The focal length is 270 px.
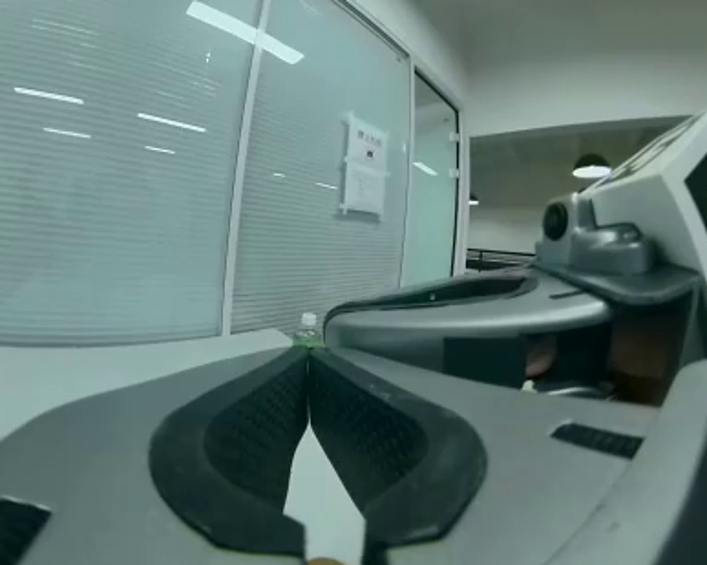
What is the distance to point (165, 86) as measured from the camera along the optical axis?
1.847 feet

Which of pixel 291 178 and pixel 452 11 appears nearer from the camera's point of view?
pixel 291 178

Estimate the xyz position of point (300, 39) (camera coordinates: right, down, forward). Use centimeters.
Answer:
(-18.8, -102.3, 86.8)

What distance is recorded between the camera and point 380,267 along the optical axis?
1561 millimetres

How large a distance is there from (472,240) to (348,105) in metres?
5.64

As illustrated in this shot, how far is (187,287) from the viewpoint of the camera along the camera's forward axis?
2.567 feet

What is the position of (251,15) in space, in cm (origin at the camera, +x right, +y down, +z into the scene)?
(-35.1, -99.4, 68.0)

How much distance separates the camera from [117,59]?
1.411 feet

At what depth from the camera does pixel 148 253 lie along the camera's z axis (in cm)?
66.7

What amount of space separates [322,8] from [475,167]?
5.91m

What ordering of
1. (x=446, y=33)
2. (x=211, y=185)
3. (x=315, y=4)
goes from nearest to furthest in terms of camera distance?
(x=211, y=185), (x=315, y=4), (x=446, y=33)

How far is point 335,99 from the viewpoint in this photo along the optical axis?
42.52 inches

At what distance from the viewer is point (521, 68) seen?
1.88m

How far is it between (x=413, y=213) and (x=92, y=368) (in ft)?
5.90

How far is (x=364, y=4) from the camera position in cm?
109.0

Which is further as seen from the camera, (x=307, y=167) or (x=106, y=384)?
(x=307, y=167)

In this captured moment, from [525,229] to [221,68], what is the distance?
618.4cm

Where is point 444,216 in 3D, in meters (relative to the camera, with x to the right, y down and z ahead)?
(0.762, -0.516, 2.227)

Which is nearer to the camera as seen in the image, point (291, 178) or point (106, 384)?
point (106, 384)

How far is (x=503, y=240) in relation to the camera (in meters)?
5.71

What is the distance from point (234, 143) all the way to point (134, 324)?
2.209 ft

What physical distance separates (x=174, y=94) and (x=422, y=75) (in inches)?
70.30

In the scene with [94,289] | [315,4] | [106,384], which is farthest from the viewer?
[315,4]
